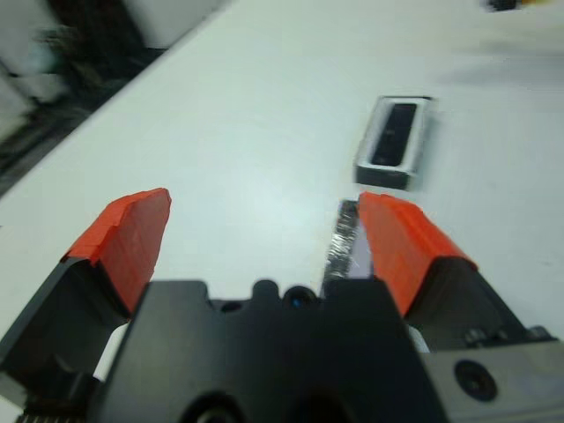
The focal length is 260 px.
Given the surface at (523, 40) and the surface at (198, 47), the farther one from the lens is the surface at (198, 47).
As the crow flies, the surface at (200, 216) to the surface at (117, 246) is 21.0 centimeters.
The surface at (121, 298) sits 8.3 centimeters from the camera.
Between the surface at (444, 213) and the surface at (512, 298), the distance is 7.1 centimeters.
Ranking the surface at (512, 298) and the surface at (117, 246) by depth, the farther comes out as the surface at (512, 298).
Of the surface at (200, 216) and the surface at (444, 213), the one nearer the lens is the surface at (444, 213).
The 3D distance between the surface at (121, 298) and the surface at (198, 47) comes to 71.9 centimeters.
